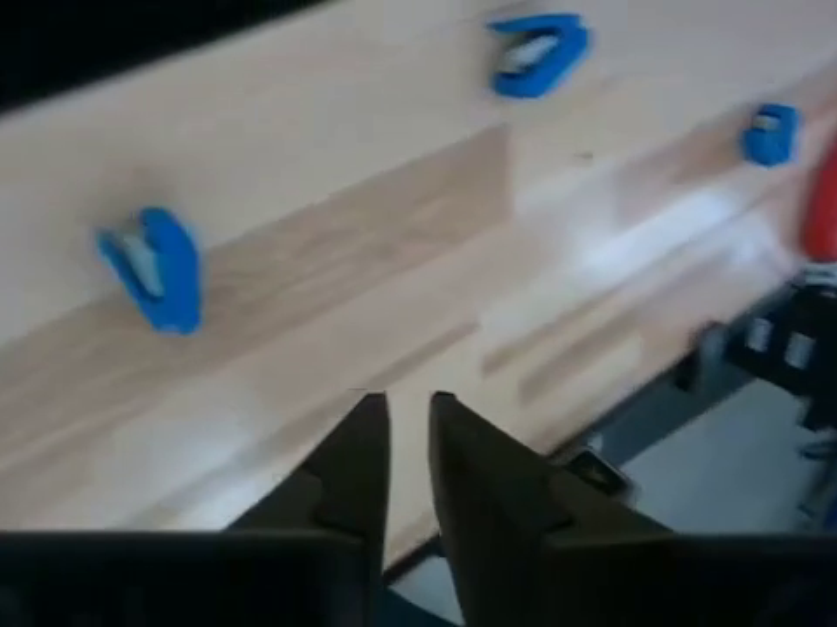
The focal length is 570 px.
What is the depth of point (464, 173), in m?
0.24
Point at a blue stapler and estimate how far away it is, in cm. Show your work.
Position in the image: (539, 60)
Endpoints: (502, 57), (584, 55)
Size in pixels = √((584 − 502)² + (57 − 55)²) = 82 px
True size ≈ 3.3 cm
Distance from the camera = focal length × true size ÷ size in pixels = 570 × 3.3 ÷ 82 = 22.9 cm
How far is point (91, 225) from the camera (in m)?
0.17
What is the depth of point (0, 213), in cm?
15.7
